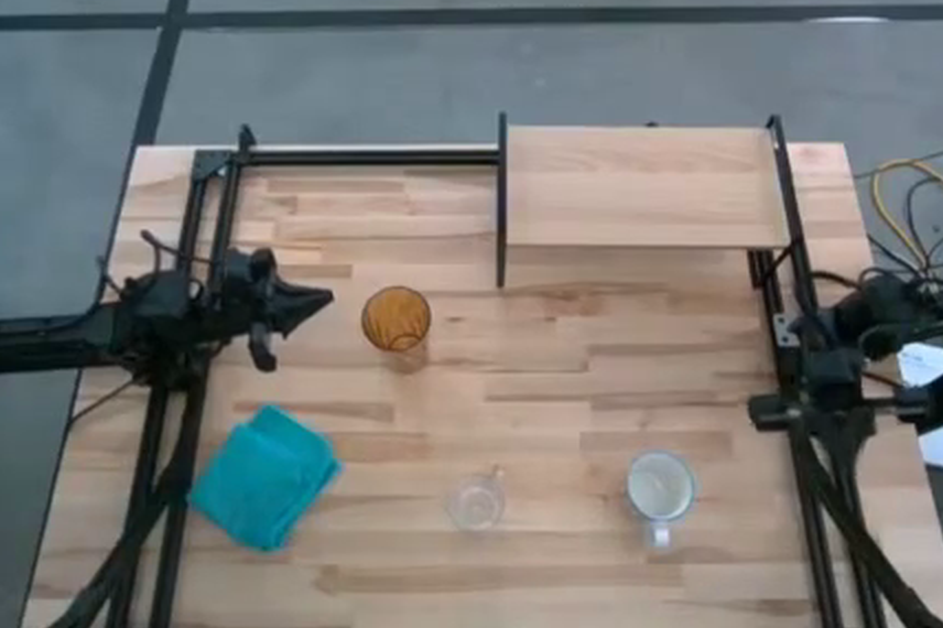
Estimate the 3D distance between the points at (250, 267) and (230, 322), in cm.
7.8
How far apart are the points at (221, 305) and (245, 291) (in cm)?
4.0
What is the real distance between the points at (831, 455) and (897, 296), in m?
0.185
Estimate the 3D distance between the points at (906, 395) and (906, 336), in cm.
15.2
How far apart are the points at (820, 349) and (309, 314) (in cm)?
59.8
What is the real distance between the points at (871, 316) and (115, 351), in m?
0.867
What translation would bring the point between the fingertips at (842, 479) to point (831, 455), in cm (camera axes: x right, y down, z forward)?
-0.6, -2.2, 1.1
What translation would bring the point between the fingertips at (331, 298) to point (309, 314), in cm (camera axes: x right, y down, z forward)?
-2.6, 1.9, -1.0
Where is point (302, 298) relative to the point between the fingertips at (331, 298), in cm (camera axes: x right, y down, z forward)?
-3.3, -0.1, -1.6
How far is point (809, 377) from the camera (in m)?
0.769
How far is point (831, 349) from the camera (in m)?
0.736
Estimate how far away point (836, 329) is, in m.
0.809
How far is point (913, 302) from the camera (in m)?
0.764
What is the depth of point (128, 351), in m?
0.840
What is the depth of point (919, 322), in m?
0.855
